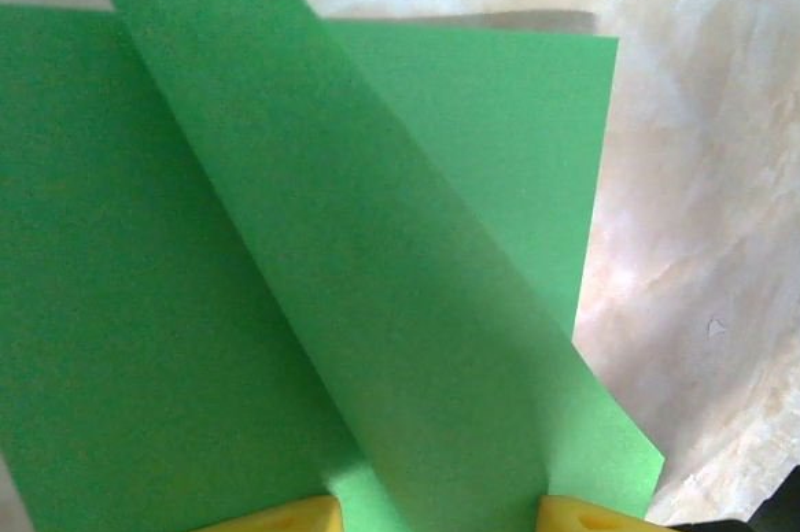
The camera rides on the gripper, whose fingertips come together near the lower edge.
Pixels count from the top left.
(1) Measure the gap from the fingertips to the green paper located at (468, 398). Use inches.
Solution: The green paper located at (468, 398) is located 1.0 in from the end effector's fingertips.
